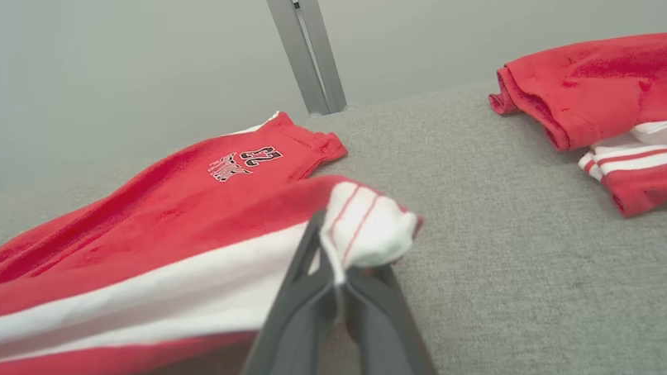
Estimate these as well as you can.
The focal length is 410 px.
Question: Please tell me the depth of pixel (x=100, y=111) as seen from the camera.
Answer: 81.7 cm

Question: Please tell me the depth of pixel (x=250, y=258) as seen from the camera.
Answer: 10.8 cm

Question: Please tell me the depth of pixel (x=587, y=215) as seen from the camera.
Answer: 21.8 cm

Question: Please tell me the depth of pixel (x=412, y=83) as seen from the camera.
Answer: 70.0 cm

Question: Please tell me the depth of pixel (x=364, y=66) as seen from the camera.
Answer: 69.3 cm

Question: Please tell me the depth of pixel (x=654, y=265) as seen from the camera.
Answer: 18.6 cm

